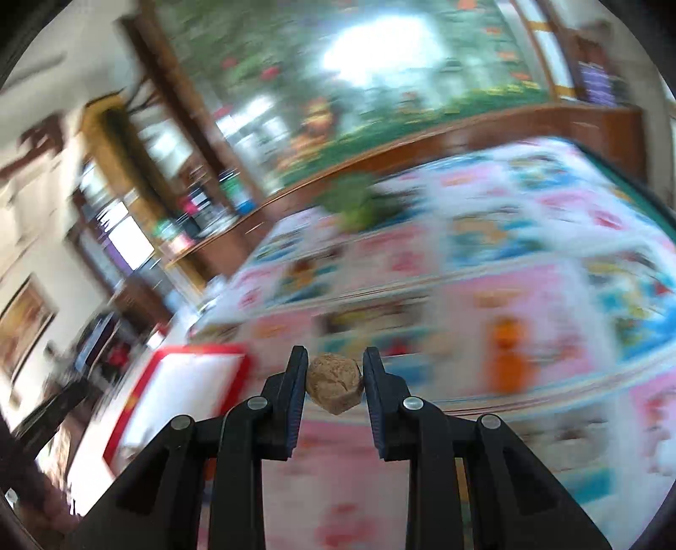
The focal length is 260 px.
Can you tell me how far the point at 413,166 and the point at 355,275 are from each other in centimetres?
99.6

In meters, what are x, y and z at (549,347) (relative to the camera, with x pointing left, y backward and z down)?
(-0.165, -0.146, 0.048)

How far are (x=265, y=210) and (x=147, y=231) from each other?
122.1 cm

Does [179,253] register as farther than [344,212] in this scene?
Yes

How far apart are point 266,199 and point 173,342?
2.106 meters

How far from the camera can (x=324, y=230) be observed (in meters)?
0.538

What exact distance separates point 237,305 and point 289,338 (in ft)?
0.631

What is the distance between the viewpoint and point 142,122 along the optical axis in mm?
1449

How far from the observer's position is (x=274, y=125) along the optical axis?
3.958ft

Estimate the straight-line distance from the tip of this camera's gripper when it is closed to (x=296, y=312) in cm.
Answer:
23.4

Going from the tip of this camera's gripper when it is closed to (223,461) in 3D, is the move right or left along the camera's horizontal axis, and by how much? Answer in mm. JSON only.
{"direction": "left", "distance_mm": 29}

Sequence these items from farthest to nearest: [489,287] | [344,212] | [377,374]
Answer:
[344,212], [489,287], [377,374]

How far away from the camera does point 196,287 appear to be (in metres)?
2.042

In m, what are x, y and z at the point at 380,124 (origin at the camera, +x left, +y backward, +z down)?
(-0.222, -1.099, -0.801)

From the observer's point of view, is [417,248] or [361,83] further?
[361,83]

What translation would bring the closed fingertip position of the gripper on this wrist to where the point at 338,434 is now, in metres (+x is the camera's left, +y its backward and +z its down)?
(-0.001, -0.060, 0.084)

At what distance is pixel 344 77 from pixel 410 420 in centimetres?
138.8

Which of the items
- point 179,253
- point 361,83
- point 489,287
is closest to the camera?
point 489,287

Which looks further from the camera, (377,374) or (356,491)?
(356,491)

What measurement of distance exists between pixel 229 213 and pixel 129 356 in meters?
3.234

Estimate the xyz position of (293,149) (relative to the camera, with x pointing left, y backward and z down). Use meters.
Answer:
(0.227, -1.276, -0.744)

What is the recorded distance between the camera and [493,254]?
252mm

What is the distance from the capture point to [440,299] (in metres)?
0.246

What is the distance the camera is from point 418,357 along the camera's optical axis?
0.210m

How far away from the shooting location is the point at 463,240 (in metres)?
0.294

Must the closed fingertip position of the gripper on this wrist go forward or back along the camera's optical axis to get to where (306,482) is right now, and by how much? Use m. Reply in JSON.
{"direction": "forward", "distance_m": 0.033}

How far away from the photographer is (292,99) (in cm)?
109.1
